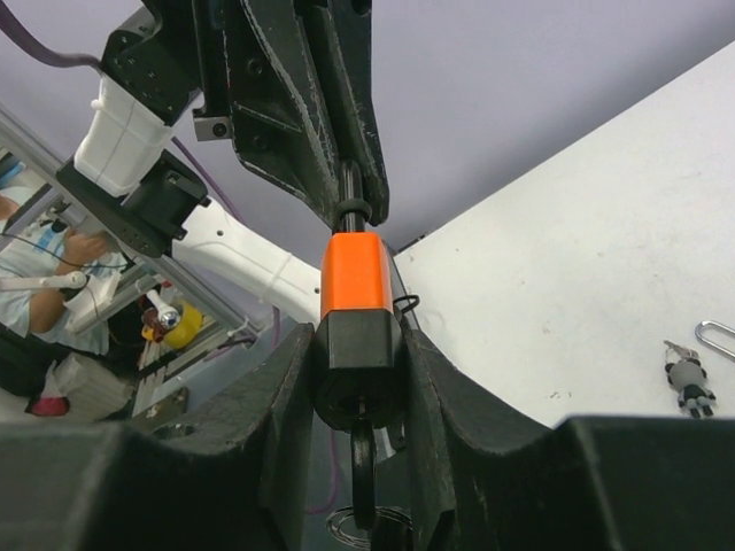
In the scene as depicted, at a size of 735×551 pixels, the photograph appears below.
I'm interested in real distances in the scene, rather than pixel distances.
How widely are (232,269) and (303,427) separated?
1.474ft

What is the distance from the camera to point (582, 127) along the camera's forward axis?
2.619 ft

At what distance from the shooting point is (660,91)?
0.723 m

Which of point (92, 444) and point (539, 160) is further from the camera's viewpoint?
point (539, 160)

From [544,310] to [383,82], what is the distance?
380 mm

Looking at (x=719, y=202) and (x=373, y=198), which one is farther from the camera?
(x=719, y=202)

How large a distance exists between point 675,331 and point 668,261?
0.091 meters

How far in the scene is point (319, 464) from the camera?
629mm

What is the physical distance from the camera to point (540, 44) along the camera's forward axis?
2.319 ft

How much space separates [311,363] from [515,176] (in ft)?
2.529

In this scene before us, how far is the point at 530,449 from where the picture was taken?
4.2cm

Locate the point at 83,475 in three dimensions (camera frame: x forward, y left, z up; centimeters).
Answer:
(3.1, 1.8, -1.3)

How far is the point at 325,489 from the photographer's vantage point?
0.600 m

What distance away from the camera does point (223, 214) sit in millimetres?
539

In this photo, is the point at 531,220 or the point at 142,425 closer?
the point at 531,220

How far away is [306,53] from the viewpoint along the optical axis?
16.4 cm

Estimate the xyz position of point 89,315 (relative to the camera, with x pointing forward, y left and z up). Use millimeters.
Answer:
(1332, 747, -106)

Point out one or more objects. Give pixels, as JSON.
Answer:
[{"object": "wire ring", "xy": [335, 527]}]
